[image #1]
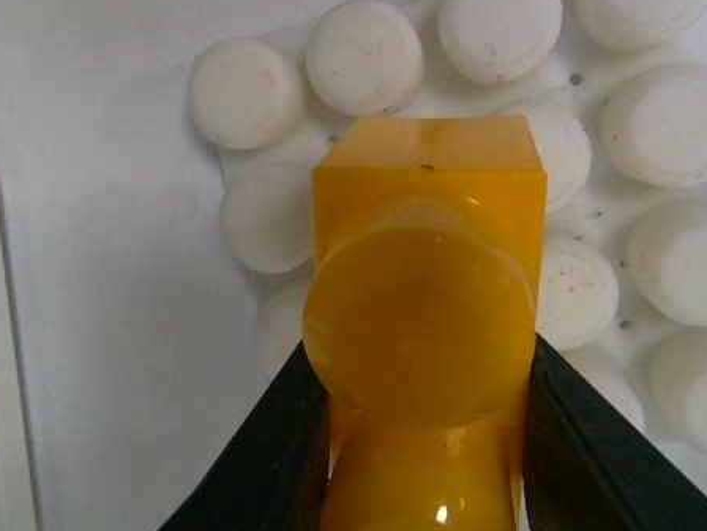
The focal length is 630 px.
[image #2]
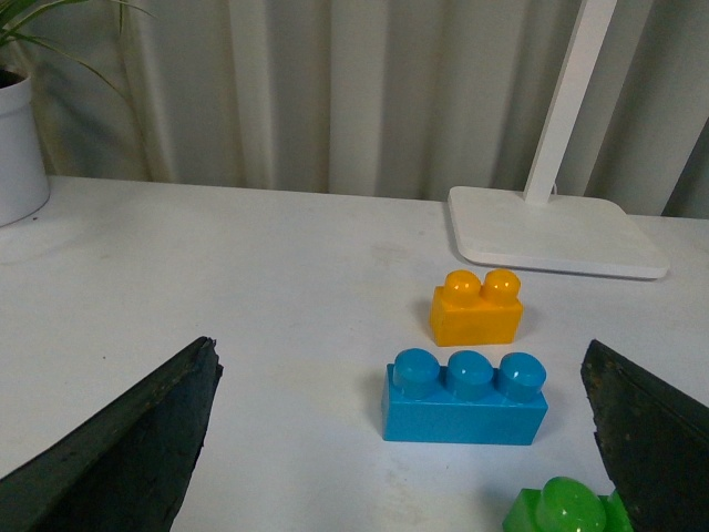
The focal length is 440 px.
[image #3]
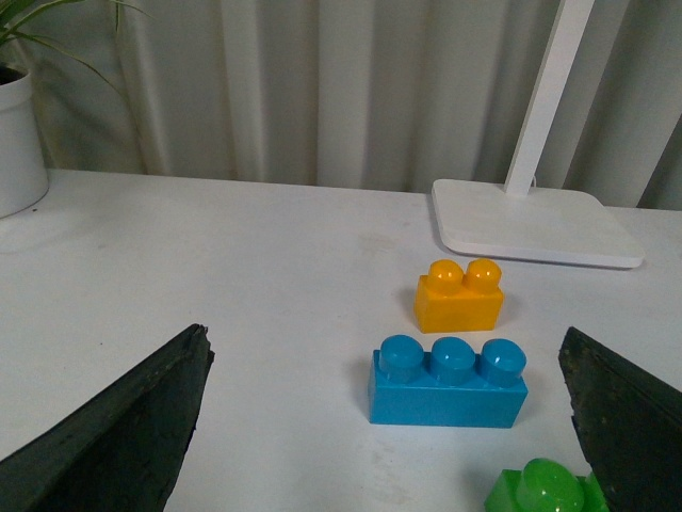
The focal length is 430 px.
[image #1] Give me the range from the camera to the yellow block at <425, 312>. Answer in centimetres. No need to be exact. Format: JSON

{"answer_cm": 7}

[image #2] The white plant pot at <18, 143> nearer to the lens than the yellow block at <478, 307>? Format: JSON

{"answer": false}

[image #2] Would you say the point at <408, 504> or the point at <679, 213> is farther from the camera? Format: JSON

{"answer": "point at <679, 213>"}

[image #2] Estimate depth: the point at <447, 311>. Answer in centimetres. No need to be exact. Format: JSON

{"answer_cm": 34}

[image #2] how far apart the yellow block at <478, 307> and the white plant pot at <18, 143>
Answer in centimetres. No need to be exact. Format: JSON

{"answer_cm": 50}

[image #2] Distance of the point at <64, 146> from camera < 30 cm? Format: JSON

{"answer": false}

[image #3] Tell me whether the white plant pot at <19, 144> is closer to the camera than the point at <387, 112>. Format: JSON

{"answer": true}

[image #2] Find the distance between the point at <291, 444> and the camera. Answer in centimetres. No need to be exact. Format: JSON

{"answer_cm": 28}

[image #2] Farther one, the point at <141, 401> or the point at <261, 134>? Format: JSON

{"answer": "point at <261, 134>"}

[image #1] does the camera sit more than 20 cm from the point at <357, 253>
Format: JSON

{"answer": false}

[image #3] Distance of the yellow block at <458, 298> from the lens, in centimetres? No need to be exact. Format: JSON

{"answer_cm": 34}

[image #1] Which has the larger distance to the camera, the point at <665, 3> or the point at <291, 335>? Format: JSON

{"answer": "point at <291, 335>"}

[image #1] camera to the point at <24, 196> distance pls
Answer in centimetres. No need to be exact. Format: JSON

{"answer_cm": 21}

